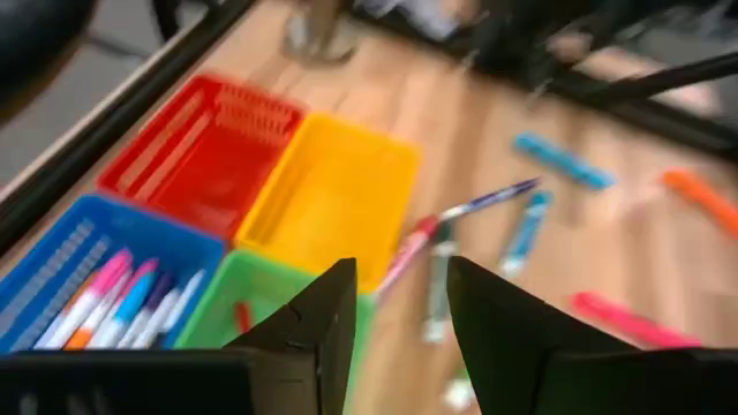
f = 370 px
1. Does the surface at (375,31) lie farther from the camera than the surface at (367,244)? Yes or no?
Yes
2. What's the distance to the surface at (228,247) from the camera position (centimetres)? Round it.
28cm
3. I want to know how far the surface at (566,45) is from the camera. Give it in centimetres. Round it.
48cm
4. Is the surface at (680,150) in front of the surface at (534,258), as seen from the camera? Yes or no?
No
